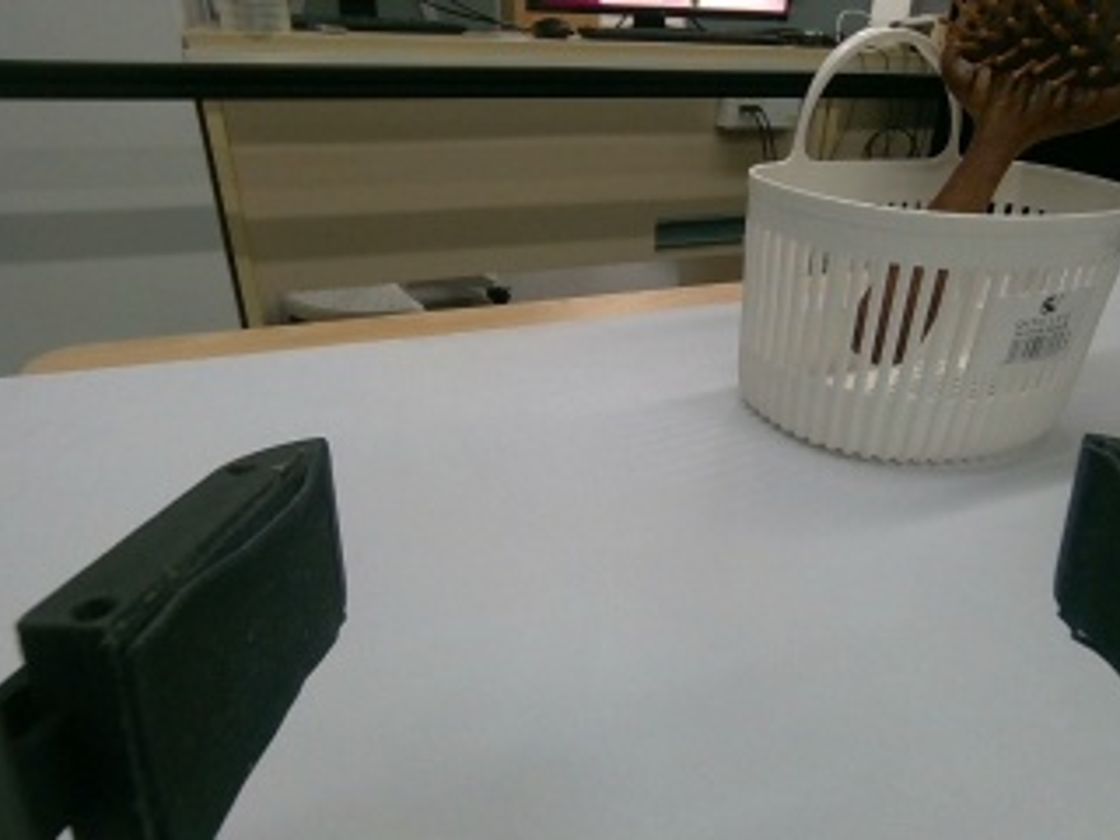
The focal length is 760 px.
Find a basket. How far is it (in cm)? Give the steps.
Location: (925, 330)
Edge pixels: (749, 171), (1080, 361)
Span in pixels = √((1080 - 749)² + (361 - 171)²) = 382 px
Actual span ≈ 15.0 cm
Depth = focal length × actual span / span in pixels = 760 × 15.0 / 382 = 29.8 cm
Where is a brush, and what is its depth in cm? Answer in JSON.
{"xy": [1030, 68], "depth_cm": 29.7}
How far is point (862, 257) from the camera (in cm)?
26.9
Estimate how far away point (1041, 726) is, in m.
0.191
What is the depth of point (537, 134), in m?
1.390
